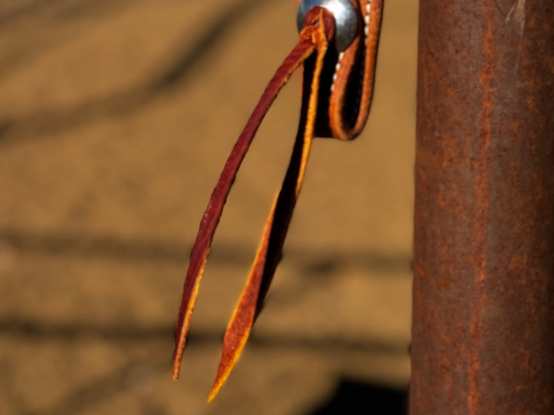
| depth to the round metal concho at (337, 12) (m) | 0.577 |
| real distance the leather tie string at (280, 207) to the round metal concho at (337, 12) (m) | 0.082 |
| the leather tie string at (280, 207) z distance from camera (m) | 0.585 |
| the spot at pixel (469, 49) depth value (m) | 0.521 |
